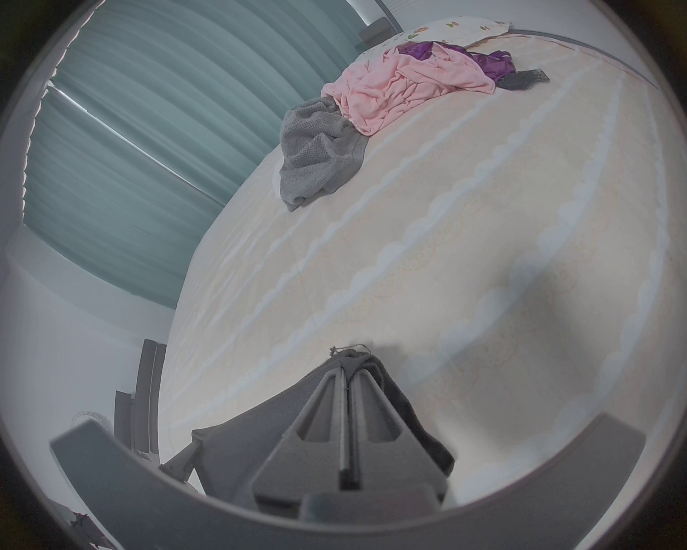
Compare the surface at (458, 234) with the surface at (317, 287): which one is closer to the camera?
the surface at (458, 234)
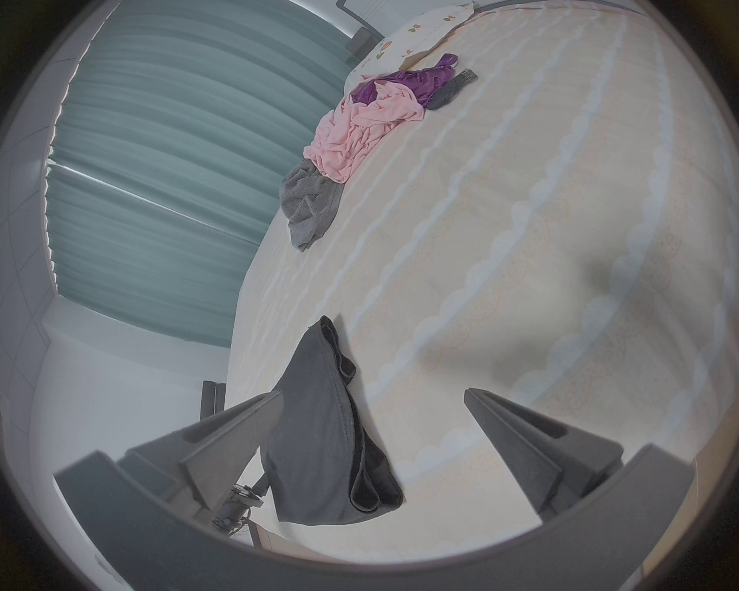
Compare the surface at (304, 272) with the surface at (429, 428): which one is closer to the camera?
the surface at (429, 428)
